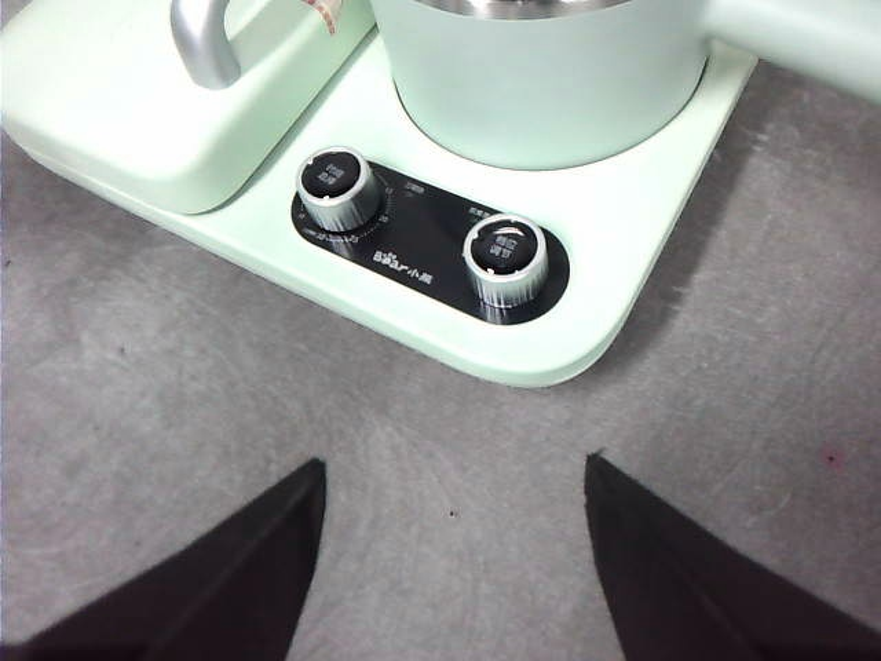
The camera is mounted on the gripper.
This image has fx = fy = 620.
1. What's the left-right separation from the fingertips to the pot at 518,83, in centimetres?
2.5cm to the right
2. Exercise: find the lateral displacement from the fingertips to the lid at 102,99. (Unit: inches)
6.5in to the left
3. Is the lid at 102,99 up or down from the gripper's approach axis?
up
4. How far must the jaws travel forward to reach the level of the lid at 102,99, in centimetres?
21.0cm
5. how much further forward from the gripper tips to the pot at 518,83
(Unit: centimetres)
15.4cm
